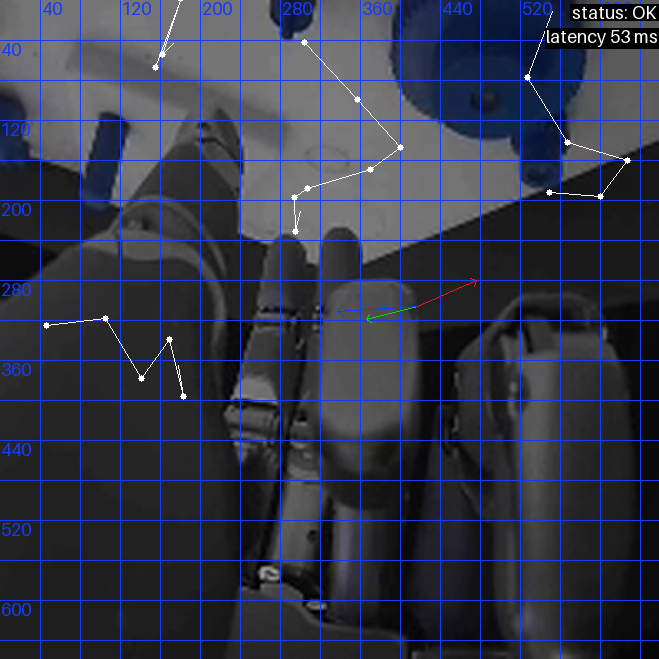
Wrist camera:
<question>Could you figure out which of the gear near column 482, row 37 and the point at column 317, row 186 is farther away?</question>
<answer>the point at column 317, row 186</answer>
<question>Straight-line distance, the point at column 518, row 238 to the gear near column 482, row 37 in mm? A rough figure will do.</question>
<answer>around 166 mm</answer>
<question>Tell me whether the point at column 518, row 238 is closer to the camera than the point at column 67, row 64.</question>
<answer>no</answer>
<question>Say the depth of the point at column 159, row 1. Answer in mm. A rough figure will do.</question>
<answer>around 144 mm</answer>
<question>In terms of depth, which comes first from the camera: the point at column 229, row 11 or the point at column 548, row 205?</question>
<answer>the point at column 229, row 11</answer>
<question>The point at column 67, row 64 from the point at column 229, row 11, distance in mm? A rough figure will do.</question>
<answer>around 79 mm</answer>
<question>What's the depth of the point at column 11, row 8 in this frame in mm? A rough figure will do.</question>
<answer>around 140 mm</answer>
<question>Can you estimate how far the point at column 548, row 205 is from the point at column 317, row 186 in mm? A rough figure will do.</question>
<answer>around 130 mm</answer>
